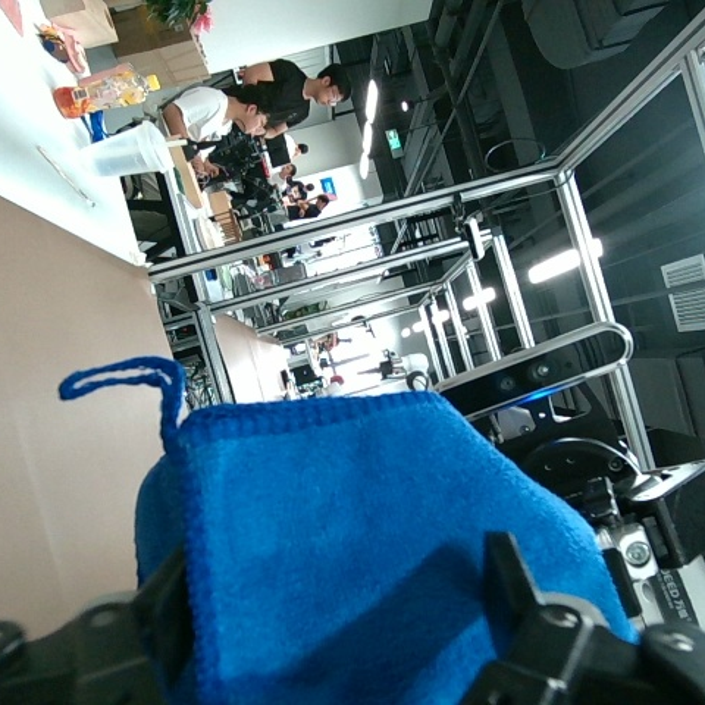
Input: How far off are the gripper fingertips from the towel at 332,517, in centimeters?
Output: Roughly 2.3 centimetres
